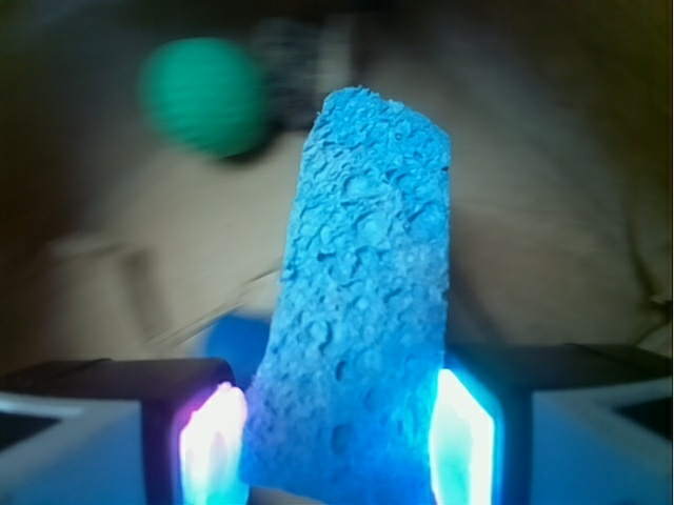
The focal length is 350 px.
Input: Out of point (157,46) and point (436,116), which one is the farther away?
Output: Point (157,46)
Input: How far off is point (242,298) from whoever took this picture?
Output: Approx. 14.6 cm
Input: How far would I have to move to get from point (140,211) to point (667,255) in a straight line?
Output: Approx. 22.1 cm
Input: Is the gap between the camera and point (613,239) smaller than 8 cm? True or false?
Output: False
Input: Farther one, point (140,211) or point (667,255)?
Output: Point (140,211)
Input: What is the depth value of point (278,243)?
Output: Approx. 14.6 cm
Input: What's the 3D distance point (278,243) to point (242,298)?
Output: Approx. 2.7 cm
